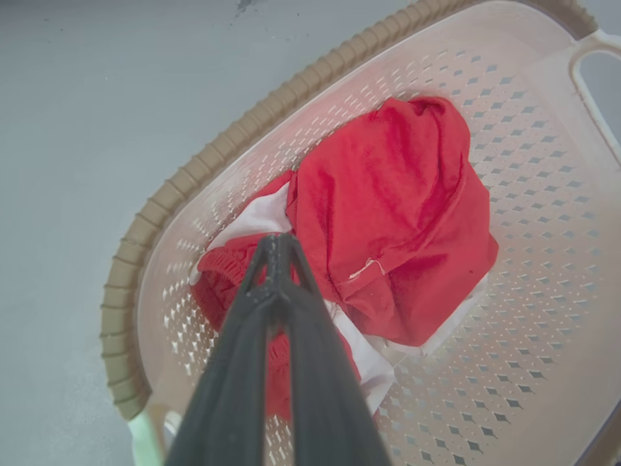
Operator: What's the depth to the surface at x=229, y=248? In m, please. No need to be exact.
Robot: Approximately 0.21 m
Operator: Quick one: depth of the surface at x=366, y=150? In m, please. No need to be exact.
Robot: Approximately 0.24 m
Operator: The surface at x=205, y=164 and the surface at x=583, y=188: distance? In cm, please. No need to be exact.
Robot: Approximately 27 cm
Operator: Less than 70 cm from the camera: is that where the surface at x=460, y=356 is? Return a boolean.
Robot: True
